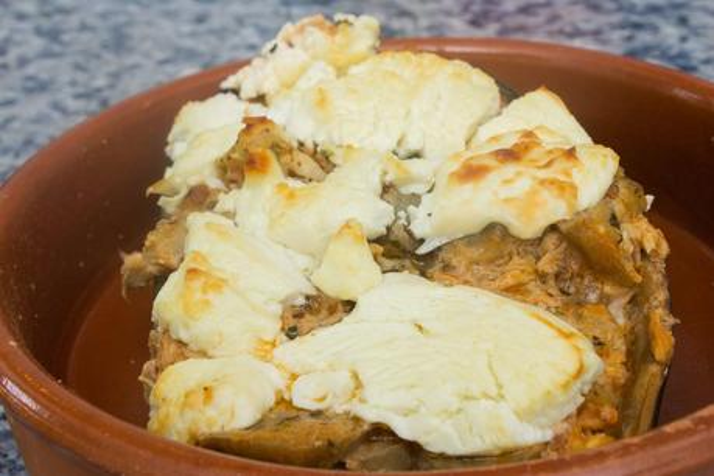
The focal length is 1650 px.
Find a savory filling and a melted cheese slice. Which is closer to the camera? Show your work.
Savory filling: at (397, 268), depth ≈ 34.5 cm
Melted cheese slice: at (445, 367), depth ≈ 30.8 cm
Depths: 30.8 < 34.5
Closer: melted cheese slice
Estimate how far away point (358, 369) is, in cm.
31.4
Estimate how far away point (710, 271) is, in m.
0.399
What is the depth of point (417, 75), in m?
0.394
